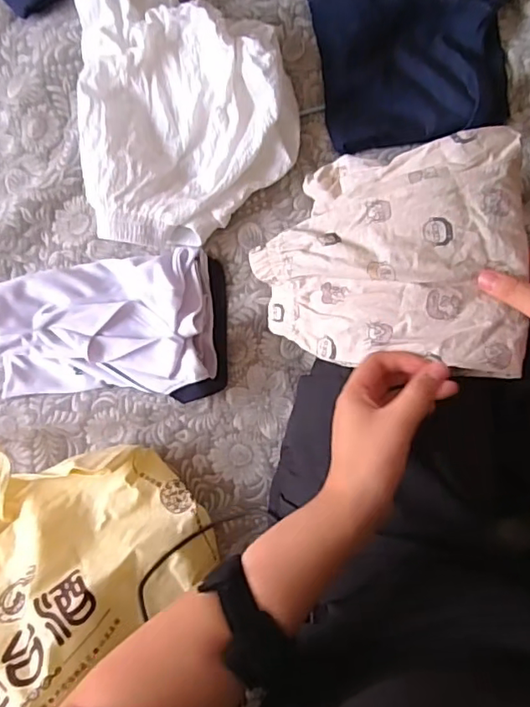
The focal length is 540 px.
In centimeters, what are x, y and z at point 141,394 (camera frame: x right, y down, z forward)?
(-12.8, 4.2, 58.1)

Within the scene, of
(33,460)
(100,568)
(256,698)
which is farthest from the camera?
(33,460)

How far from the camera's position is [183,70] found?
57.4 cm

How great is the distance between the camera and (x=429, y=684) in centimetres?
25.7

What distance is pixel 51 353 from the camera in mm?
596

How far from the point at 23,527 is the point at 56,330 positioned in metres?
0.208

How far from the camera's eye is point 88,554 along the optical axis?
56.1 cm

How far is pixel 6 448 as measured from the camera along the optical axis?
619 millimetres

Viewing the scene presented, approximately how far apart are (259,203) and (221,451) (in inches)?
10.76

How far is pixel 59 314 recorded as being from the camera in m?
0.590

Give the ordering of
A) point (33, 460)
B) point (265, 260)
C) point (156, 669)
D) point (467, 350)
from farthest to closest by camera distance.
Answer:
point (33, 460), point (265, 260), point (467, 350), point (156, 669)

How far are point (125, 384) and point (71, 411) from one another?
0.205 feet

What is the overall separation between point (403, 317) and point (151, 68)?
396mm

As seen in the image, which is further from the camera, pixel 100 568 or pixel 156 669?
pixel 100 568

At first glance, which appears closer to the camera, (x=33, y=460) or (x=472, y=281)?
(x=472, y=281)

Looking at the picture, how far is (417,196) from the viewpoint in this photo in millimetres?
425

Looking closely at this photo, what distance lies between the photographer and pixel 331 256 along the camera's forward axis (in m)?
0.448

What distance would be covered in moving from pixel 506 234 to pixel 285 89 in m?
0.296

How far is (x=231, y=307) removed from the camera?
23.10 inches

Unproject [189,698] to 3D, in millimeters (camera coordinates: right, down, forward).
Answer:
(-43, 202, 332)

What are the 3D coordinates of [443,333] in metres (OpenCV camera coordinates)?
(0.139, -0.016, 0.415)

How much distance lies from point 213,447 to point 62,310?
21.8 cm

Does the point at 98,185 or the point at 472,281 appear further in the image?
the point at 98,185
